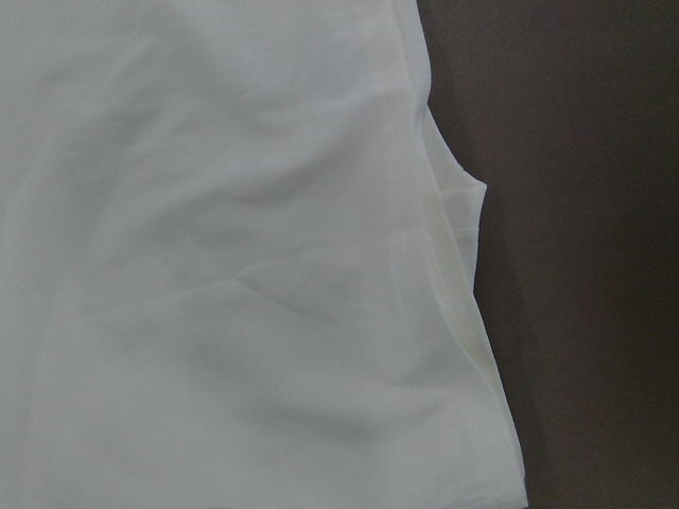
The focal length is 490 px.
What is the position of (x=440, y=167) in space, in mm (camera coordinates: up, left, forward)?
(44, -52, 253)

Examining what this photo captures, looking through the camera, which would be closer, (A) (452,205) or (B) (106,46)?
(A) (452,205)

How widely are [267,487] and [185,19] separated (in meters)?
0.255

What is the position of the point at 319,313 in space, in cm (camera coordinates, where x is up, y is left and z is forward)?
(-3.2, 1.1, 25.8)

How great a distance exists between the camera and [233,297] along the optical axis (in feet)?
0.855

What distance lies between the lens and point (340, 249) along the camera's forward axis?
0.257 m

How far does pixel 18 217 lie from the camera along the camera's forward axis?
27.6 cm

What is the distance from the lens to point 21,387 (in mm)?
271

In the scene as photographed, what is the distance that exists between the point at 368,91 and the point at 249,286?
0.395 ft

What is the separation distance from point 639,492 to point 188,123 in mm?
296

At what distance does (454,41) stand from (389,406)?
7.59 inches

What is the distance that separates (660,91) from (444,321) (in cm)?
15.8

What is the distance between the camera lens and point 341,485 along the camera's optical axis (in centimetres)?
25.2

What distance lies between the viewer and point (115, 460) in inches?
10.21

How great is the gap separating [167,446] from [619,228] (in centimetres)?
25.7

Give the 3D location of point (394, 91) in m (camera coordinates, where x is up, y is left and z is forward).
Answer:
(0.084, -0.028, 0.257)

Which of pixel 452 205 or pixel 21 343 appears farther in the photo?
pixel 21 343

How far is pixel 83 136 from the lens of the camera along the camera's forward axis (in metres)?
0.273

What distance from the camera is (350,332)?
255mm

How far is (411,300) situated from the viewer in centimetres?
25.3
